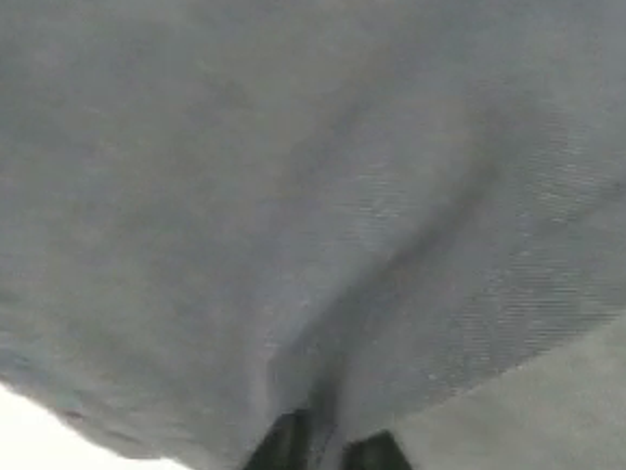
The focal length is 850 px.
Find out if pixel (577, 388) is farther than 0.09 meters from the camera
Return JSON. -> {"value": true}
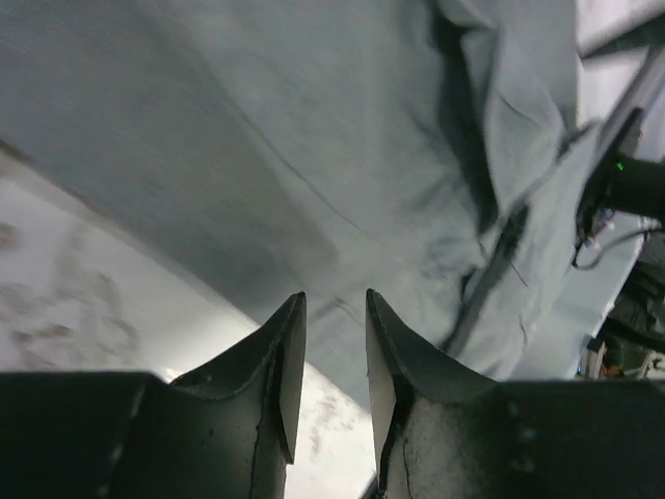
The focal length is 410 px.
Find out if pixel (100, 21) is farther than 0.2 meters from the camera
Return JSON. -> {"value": false}
